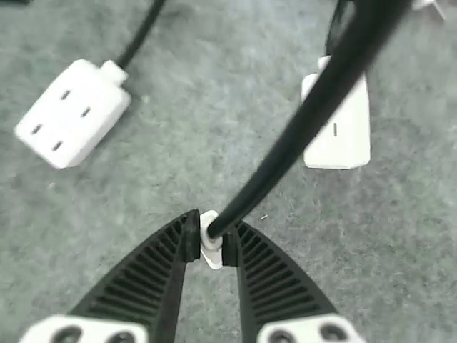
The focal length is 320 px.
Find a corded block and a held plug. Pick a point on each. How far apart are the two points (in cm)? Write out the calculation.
Corded block: at (71, 111), depth ~ 16.1 cm
Held plug: at (208, 246), depth ~ 12.7 cm
Difference in the image plane ~ 9.1 cm
Depth difference = 16.1 - 12.7 = 3.4 cm
Total distance = sqrt(difference in the image plane**2 + depth difference**2) = sqrt(9.1**2 + 3.4**2) = 9.7 cm
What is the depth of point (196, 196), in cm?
19.1
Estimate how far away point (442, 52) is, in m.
0.19
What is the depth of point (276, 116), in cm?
18.8
